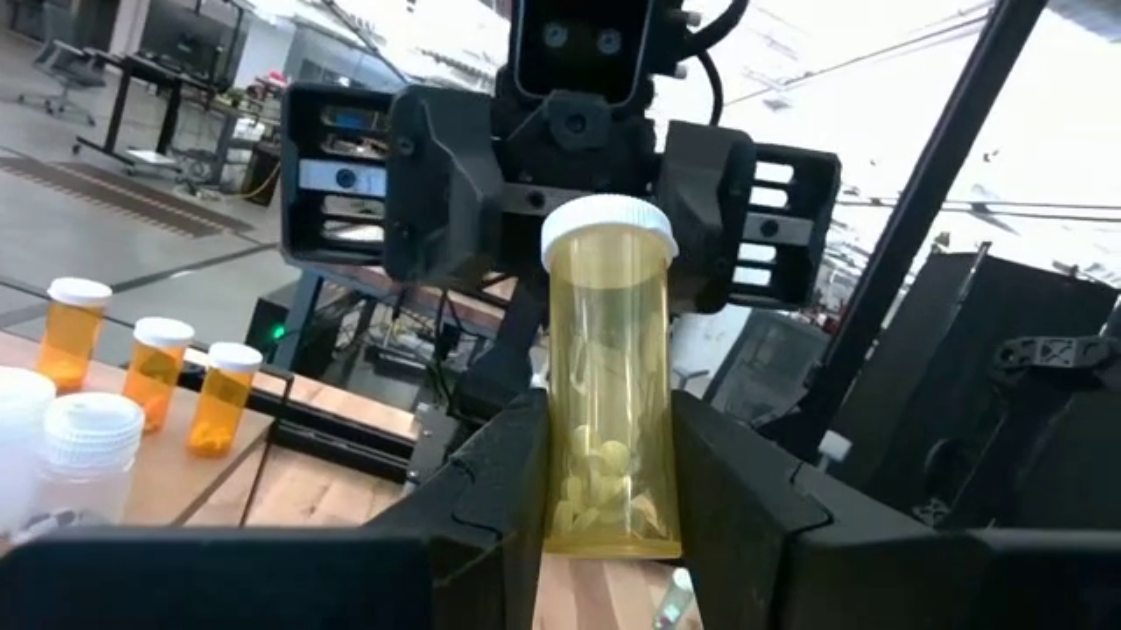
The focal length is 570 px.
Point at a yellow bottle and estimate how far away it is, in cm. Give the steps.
Position in the image: (608, 394)
Endpoints: (608, 195), (613, 557)
Span in pixels = sqrt((613 - 608)^2 + (557 - 195)^2) = 362 px
Actual span: about 6.4 cm
Distance from the camera = focal length * actual span / span in pixels = 570 * 6.4 / 362 = 10.1 cm
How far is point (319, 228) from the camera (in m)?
0.20
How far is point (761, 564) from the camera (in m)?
0.06
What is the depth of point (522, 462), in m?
0.07
